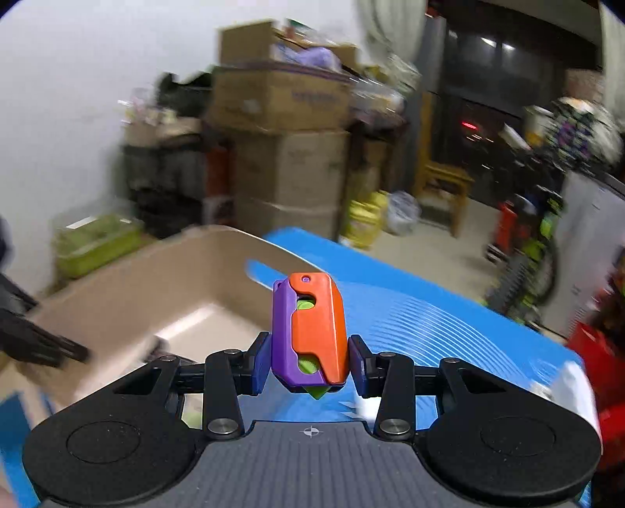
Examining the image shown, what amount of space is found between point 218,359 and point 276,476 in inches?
2.08

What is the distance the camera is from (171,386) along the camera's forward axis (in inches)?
2.90

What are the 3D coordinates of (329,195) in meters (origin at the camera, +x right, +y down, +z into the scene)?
(0.081, -0.339, 1.194)

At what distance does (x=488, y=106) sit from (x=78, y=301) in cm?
320.7

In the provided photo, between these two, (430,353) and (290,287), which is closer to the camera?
(290,287)

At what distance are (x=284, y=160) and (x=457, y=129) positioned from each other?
2.414 metres

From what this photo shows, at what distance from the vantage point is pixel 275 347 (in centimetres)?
12.2

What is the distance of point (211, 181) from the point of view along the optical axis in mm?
1044

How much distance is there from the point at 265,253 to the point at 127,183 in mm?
1073

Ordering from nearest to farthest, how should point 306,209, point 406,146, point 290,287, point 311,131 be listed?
point 290,287 < point 311,131 < point 306,209 < point 406,146

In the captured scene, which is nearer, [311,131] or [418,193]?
[311,131]

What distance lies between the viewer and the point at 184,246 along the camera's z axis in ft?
1.111

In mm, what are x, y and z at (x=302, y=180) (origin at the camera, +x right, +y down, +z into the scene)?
(-28, -346, 1020)

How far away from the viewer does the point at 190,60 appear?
3.248 feet

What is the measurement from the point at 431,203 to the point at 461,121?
1.030 m

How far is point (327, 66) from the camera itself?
838 millimetres

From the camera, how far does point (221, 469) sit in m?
0.044

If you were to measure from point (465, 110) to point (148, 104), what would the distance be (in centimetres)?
276.4

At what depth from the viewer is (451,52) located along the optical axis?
6.273 feet

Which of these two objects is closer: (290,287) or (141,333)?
(290,287)

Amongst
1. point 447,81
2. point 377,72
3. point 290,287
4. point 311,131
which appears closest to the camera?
point 290,287

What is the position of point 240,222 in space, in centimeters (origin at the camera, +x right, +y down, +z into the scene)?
(-28.5, -21.7, 114.7)

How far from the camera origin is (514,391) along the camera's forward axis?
61mm
